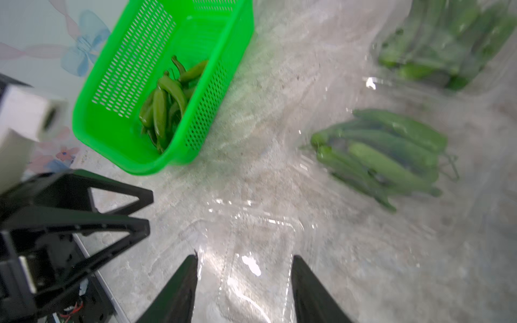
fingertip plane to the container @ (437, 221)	10.0 centimeters.
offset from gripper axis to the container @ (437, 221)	Right by 22.2 centimeters; down by 6.6 centimeters.
